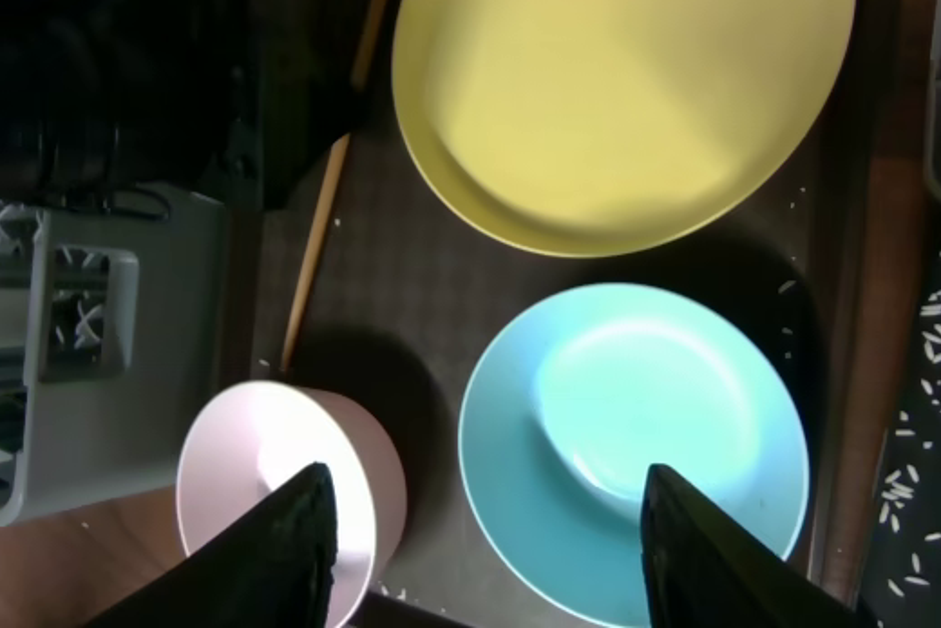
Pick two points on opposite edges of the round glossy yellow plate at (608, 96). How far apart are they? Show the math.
Physical size: about 17.0 cm
Opposite edges: (399, 116), (815, 116)
Size in the image = 815 - 399 = 416 px
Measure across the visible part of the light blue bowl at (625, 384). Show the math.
Physical size: about 11.8 cm
Opposite edges: (479, 519), (777, 375)
Size in the image = sqrt((777 - 479)^2 + (519 - 375)^2) = 331 px
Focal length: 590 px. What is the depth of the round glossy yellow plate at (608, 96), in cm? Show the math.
Depth = focal length * physical size / size in the image = 590 * 17.0 / 416 = 24.1 cm
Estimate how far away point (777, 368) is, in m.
0.22
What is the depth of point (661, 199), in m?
0.24
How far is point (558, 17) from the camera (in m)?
0.26
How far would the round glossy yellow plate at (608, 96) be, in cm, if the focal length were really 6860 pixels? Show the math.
Depth = focal length * physical size / size in the image = 6860 * 17.0 / 416 = 280.3 cm
